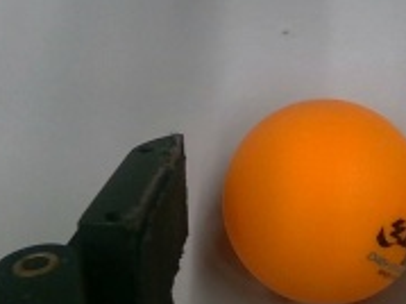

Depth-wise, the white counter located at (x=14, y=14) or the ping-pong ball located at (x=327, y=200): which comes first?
Out of the white counter located at (x=14, y=14) and the ping-pong ball located at (x=327, y=200), closest to the camera is the ping-pong ball.
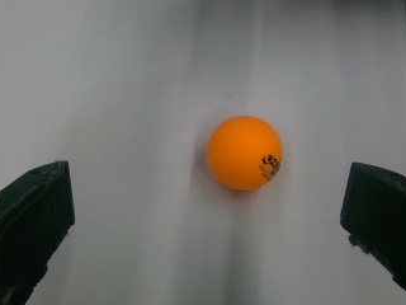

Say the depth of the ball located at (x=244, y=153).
The distance from the camera to the ball located at (x=244, y=153) is 13.7cm.
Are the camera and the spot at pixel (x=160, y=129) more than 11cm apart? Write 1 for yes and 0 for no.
1
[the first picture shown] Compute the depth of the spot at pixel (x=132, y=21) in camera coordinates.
The depth of the spot at pixel (x=132, y=21) is 14.0cm.
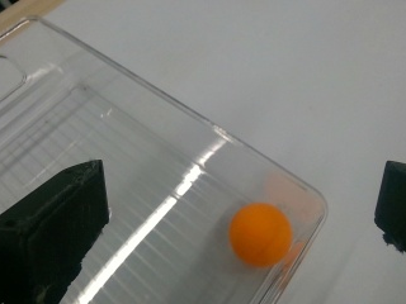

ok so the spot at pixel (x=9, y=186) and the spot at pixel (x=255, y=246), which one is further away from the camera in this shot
When the spot at pixel (x=9, y=186) and the spot at pixel (x=255, y=246) are compared by camera distance, the farther is the spot at pixel (x=9, y=186).
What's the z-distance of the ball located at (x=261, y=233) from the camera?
Measured from the camera, the ball located at (x=261, y=233) is 17.8cm away.
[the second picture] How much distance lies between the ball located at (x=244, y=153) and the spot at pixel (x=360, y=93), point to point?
The distance of the ball located at (x=244, y=153) from the spot at pixel (x=360, y=93) is about 10.5cm.
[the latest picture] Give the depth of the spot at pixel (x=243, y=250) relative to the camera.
From where the picture was taken, the spot at pixel (x=243, y=250) is about 18.1cm away.
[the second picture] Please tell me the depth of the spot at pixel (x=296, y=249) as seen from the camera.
The range from the camera to the spot at pixel (x=296, y=249) is 15.5cm.
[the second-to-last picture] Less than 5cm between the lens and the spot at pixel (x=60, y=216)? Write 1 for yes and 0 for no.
0
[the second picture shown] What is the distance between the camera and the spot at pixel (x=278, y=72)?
Looking through the camera, the spot at pixel (x=278, y=72) is about 19.5cm away.
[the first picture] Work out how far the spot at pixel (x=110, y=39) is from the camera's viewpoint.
Along the camera's viewing axis, the spot at pixel (x=110, y=39) is 14.0cm out.
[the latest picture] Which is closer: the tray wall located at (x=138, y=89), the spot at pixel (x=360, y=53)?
Between the tray wall located at (x=138, y=89) and the spot at pixel (x=360, y=53), the one closer to the camera is the tray wall located at (x=138, y=89).
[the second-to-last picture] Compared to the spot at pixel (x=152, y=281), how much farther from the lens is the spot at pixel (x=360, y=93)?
Seen from the camera, the spot at pixel (x=360, y=93) lies further off than the spot at pixel (x=152, y=281) by about 3.7cm.
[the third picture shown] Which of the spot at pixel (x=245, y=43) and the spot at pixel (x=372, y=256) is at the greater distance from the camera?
Comparing the spot at pixel (x=245, y=43) with the spot at pixel (x=372, y=256), the object at greater depth is the spot at pixel (x=245, y=43).
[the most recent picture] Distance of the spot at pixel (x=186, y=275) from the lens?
From the lens, the spot at pixel (x=186, y=275) is about 19.5cm away.
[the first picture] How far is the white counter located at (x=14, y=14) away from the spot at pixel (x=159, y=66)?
Going straight from the white counter located at (x=14, y=14) to the spot at pixel (x=159, y=66) covers 4.6cm.
